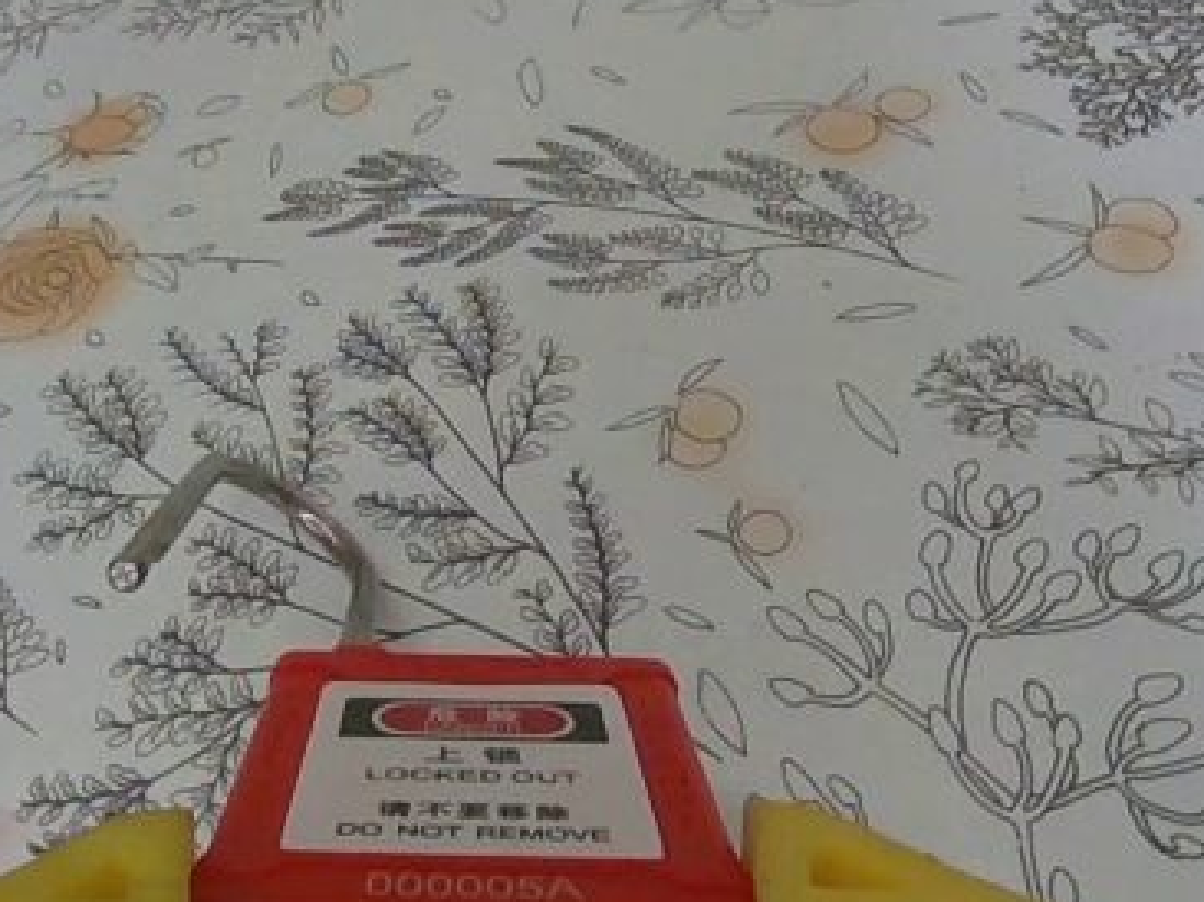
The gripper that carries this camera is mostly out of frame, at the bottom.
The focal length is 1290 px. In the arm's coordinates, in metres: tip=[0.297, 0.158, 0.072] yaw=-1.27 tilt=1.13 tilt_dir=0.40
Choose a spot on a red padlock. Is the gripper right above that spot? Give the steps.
Red padlock: pixel (485, 821)
Going straight down, the gripper lands at: (463, 893)
Offset right in the picture ≈ 0.003 m
Offset up in the picture ≈ 0.002 m
Picture right, in the arm's axes = (cos(yaw), sin(yaw)) = (cos(-1.27), sin(-1.27)) = (0.296, -0.955)
Picture up, in the arm's axes = (-sin(yaw), cos(yaw)) = (0.955, 0.296)
Move = offset right · picture right + offset up · picture up = 0.003 · (0.296, -0.955) + 0.002 · (0.955, 0.296) = (0.003, -0.002) m
Target = tip + move = (0.297, 0.158) + (0.003, -0.002) = (0.300, 0.156) m
Length of the move = √(0.003² + (-0.002)²) = 0.004 m
Lined up (within 0.02 m)? 0.004 < 0.02, so yes
